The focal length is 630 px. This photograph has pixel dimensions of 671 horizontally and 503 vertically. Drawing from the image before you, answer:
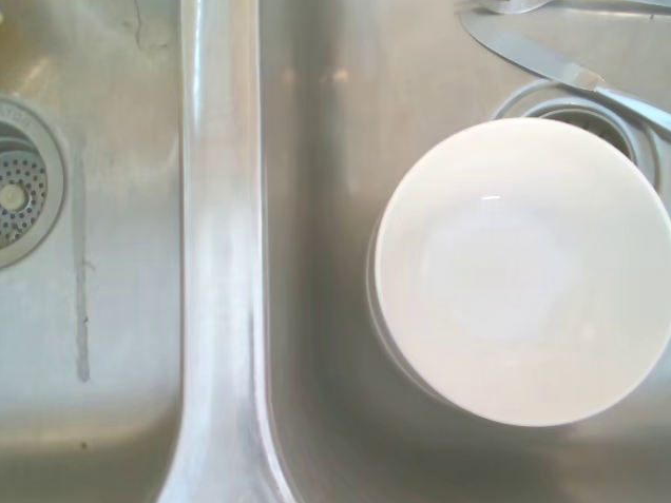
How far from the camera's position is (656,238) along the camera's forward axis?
331 millimetres

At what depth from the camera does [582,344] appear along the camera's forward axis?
1.124ft

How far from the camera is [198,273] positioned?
0.230 metres

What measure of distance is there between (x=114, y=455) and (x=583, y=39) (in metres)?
0.420

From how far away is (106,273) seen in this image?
0.429m

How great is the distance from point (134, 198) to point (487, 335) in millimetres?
249

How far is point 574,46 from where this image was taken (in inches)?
17.20

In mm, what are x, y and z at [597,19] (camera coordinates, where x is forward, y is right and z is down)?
(438, 181, -160)

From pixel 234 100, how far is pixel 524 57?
272 millimetres

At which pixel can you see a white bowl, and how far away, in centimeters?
(526, 272), 36.3 centimeters

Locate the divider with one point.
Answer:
(222, 251)

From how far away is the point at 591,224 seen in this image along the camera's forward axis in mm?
348

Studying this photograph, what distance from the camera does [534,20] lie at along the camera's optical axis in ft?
1.437

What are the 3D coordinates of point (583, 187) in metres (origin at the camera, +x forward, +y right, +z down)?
(0.343, 0.135, -0.035)

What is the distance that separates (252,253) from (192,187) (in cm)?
3.3

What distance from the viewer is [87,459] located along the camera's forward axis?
16.36 inches
